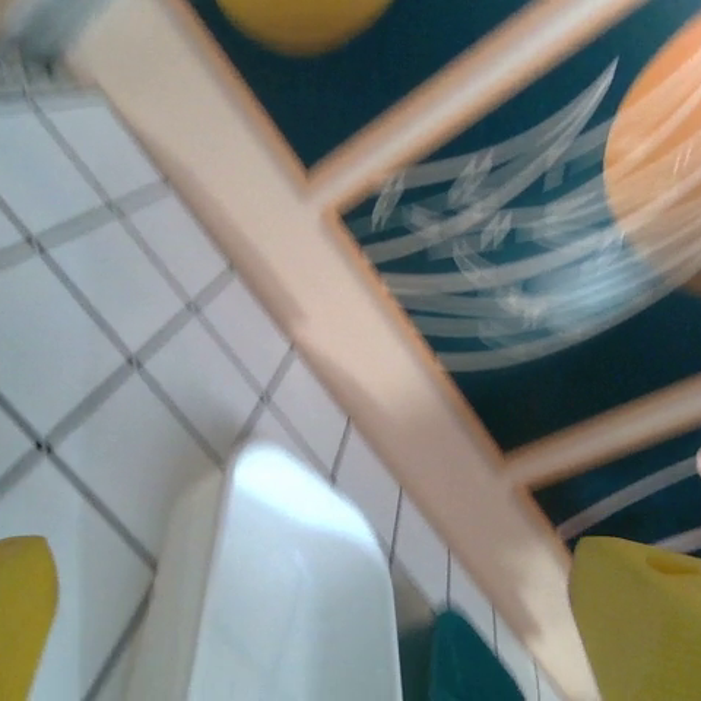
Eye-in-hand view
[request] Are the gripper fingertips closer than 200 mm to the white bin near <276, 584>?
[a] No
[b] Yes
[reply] a
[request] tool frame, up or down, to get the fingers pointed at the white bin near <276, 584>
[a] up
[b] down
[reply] b
